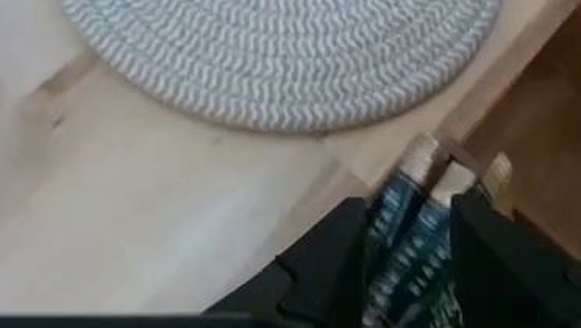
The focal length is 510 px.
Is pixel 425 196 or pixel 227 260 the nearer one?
pixel 425 196

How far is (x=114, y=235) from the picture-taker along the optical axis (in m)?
0.187

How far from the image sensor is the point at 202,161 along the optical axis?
0.193 metres

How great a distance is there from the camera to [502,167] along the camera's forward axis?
0.123 m

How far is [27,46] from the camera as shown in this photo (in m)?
0.208

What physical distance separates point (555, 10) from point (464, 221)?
0.101 metres

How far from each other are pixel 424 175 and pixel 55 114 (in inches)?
5.65

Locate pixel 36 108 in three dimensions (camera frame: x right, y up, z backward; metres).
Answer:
(-0.092, 0.021, -0.201)

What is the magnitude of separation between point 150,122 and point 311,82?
62 mm

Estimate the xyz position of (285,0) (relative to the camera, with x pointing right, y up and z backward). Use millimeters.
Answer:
(-2, 65, -201)

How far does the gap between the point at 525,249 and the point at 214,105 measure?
0.136 metres

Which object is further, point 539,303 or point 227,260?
point 227,260

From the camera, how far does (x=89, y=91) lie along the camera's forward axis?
20.1cm

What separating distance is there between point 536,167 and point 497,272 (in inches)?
4.79

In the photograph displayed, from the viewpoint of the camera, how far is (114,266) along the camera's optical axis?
18.4 cm

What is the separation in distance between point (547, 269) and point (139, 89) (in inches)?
6.59

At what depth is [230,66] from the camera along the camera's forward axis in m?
0.195

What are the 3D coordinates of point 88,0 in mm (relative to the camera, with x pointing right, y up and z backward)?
(-77, 63, -203)

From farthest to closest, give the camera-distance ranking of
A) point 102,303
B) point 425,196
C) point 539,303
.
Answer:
point 102,303 > point 425,196 > point 539,303

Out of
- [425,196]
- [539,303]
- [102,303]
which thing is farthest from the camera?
[102,303]

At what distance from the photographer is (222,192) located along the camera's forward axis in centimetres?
18.9

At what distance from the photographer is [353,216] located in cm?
9.4
